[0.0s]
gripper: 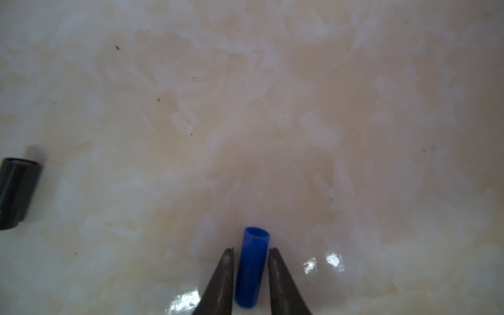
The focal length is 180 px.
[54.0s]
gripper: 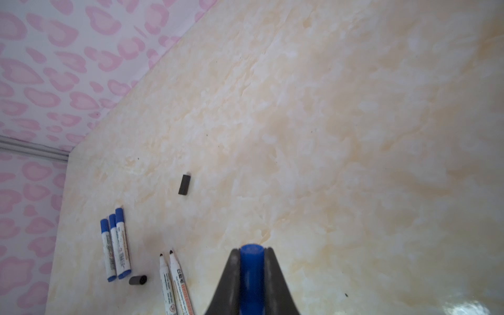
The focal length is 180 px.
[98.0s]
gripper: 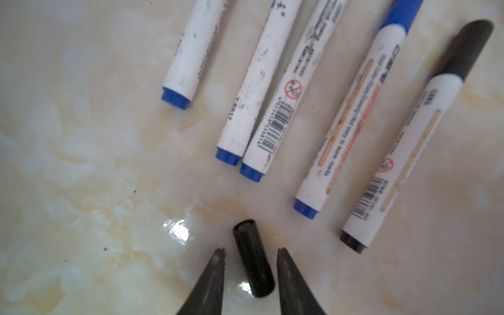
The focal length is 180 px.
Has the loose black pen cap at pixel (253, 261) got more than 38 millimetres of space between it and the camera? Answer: Yes
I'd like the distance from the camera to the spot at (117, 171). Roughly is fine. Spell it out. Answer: Ninety-three millimetres
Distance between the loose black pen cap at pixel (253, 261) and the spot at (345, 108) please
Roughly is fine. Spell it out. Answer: Eighty-nine millimetres
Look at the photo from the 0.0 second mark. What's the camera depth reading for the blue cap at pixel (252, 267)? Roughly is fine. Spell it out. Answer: Ninety-one millimetres
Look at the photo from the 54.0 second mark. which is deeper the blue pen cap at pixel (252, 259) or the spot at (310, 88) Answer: The spot at (310, 88)
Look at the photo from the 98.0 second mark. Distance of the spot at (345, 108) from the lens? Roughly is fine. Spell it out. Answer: Ninety-three millimetres
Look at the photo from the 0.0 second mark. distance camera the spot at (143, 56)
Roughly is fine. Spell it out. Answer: One hundred six millimetres
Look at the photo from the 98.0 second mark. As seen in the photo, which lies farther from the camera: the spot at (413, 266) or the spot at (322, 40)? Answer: The spot at (413, 266)
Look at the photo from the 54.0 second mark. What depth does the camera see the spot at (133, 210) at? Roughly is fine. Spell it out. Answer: Three hundred eighty-eight millimetres
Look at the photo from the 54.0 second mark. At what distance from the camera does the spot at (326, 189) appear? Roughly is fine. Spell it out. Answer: Two hundred thirteen millimetres
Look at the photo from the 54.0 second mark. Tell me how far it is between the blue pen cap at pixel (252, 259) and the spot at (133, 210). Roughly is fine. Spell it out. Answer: Four hundred four millimetres
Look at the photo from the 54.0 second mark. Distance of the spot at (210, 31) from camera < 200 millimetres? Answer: No
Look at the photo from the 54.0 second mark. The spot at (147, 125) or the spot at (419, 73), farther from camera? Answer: The spot at (147, 125)
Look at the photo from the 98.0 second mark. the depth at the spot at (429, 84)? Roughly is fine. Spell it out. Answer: One hundred three millimetres
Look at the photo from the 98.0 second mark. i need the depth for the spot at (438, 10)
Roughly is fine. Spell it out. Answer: One hundred five millimetres
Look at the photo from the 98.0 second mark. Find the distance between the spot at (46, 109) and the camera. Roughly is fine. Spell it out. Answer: Eighty-nine millimetres
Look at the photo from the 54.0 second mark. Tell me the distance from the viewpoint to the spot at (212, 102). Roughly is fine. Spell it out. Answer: Three hundred forty-eight millimetres
